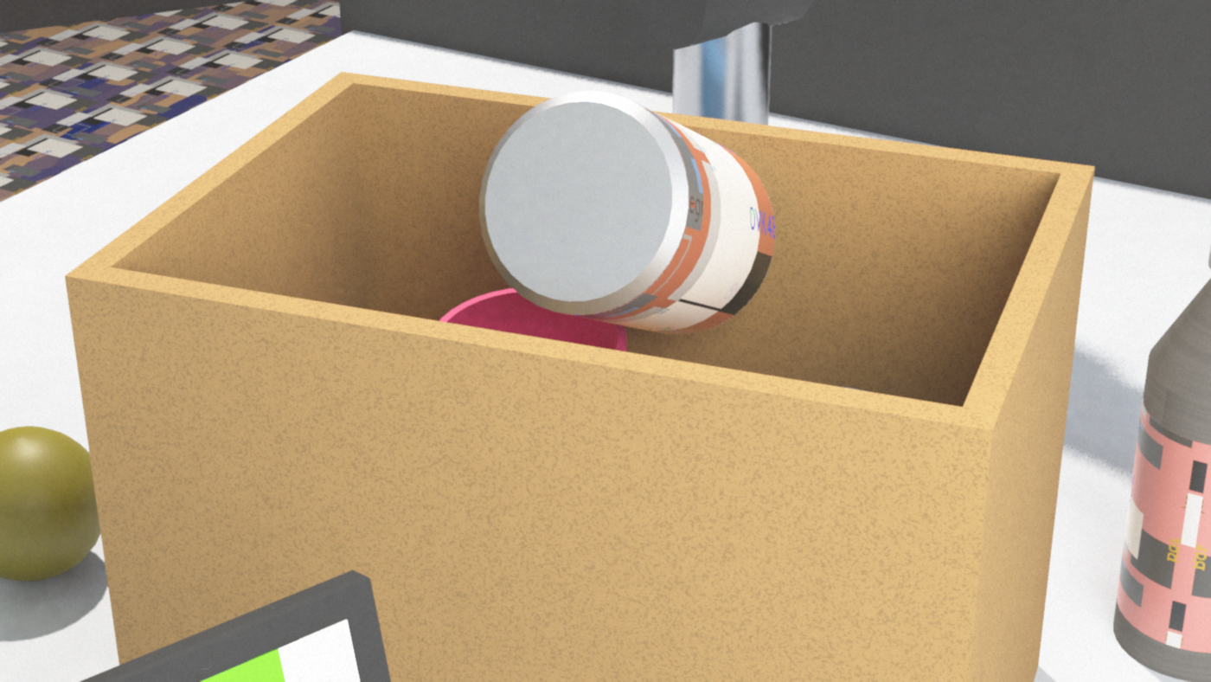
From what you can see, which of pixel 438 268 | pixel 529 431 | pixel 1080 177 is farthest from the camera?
pixel 438 268

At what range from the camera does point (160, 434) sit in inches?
26.87

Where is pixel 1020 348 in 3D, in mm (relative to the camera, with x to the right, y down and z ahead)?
(124, 2, 619)

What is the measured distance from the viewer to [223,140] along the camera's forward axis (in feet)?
4.43

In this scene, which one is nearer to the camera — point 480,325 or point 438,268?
point 480,325

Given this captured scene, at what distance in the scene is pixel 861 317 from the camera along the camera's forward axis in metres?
0.79

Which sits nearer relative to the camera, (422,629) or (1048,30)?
(422,629)

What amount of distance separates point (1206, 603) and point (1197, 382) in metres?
0.10

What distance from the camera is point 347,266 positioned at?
33.15 inches

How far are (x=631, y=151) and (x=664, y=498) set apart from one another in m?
0.12

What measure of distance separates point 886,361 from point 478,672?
0.700 ft

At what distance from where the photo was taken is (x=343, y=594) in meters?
0.53

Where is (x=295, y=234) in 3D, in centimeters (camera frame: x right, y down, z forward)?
(-11.9, -4.1, 79.4)

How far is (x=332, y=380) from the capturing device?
648 mm

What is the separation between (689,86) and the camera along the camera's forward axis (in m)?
1.17

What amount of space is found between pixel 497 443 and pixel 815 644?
0.376 ft

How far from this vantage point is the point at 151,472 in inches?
27.22
